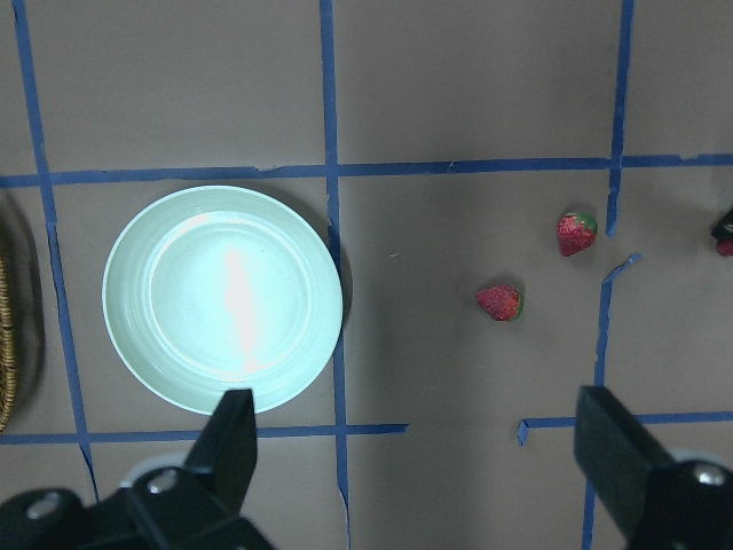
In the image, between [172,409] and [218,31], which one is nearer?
[218,31]

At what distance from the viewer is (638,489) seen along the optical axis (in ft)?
0.37

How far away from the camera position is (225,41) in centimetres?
41.3

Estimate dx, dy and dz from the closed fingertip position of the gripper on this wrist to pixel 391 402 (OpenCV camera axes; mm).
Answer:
(2, 78, 323)

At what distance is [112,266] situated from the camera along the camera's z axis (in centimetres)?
43.0

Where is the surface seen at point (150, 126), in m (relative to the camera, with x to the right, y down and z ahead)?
(-0.179, -0.116, 0.425)

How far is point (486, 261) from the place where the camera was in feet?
1.49

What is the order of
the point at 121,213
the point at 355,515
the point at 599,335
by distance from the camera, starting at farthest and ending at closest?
the point at 355,515
the point at 599,335
the point at 121,213

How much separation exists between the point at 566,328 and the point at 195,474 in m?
0.42

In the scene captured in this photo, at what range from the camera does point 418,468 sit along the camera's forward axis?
1.632ft

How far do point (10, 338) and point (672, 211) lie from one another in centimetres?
55.6

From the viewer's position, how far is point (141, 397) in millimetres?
475

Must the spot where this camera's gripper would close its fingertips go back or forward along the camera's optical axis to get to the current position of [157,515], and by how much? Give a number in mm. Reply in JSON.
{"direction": "back", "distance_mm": 67}

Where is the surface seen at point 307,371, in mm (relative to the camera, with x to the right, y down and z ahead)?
(-58, 84, 454)

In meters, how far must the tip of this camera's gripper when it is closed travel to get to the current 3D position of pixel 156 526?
0.09

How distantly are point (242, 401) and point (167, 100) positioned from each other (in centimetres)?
35.6

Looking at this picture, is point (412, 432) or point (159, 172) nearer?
point (159, 172)

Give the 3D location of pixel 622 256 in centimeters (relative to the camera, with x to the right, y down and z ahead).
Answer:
(21.1, -1.4, 45.8)

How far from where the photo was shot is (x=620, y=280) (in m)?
0.46

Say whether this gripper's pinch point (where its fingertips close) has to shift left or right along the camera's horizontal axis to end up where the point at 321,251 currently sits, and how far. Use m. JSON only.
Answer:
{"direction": "left", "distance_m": 0.055}

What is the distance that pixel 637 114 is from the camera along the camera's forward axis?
432 mm

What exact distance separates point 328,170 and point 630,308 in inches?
11.32

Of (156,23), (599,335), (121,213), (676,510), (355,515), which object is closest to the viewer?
(676,510)

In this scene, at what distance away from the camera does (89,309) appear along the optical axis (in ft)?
1.50

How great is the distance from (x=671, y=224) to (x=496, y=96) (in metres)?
0.18

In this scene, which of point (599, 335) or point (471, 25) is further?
point (599, 335)

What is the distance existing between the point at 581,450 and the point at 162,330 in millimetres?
389
